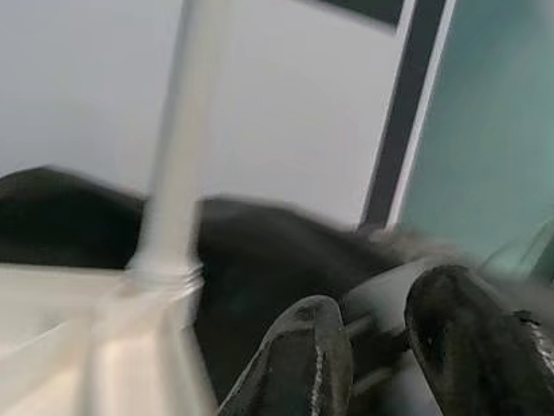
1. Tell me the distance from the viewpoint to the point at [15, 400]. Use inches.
About 11.6 in
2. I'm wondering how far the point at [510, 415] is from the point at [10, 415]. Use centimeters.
About 28.8 cm
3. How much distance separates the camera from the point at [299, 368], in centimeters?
About 7.1 cm
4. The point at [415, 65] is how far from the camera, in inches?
About 30.8 in
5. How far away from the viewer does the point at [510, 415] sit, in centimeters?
About 6.0 cm
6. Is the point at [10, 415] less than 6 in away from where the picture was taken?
No
